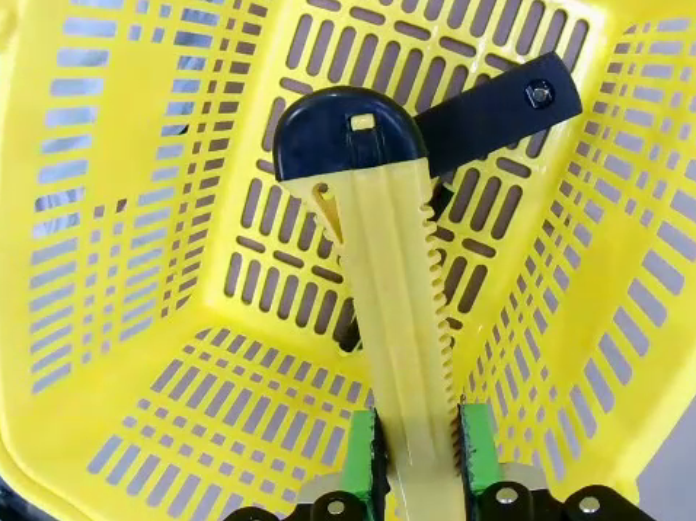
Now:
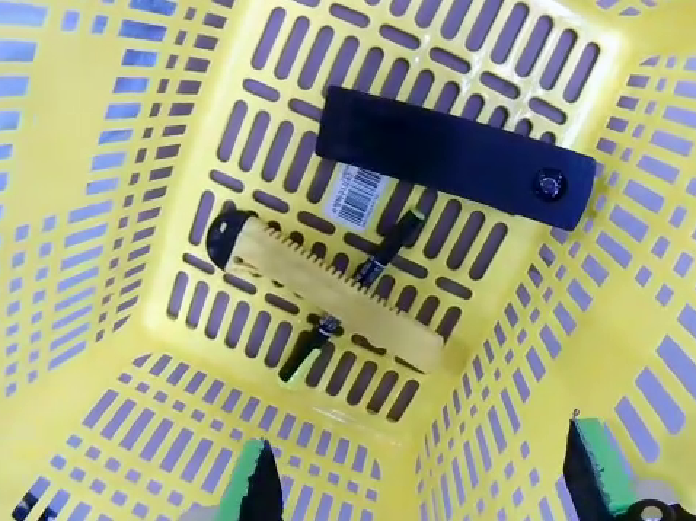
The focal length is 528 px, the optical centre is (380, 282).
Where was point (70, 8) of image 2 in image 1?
[134, 22]
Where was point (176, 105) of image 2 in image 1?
[224, 103]
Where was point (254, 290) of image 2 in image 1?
[301, 264]
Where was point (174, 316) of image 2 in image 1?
[230, 294]
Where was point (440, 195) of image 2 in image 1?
[459, 168]
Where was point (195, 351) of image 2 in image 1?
[251, 324]
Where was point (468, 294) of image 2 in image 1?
[492, 253]
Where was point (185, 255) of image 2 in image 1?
[238, 237]
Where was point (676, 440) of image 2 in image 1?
[661, 331]
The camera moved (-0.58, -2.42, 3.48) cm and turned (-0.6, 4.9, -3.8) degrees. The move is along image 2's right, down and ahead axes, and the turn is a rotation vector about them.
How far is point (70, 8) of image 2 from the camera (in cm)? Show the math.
In image 1: (134, 22)
Lens distortion: too large to triangulate
Depth by eye ≈ 13.7 cm
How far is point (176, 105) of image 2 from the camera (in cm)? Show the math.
In image 1: (224, 103)
Lens distortion: too large to triangulate
Depth by eye ≈ 23.5 cm
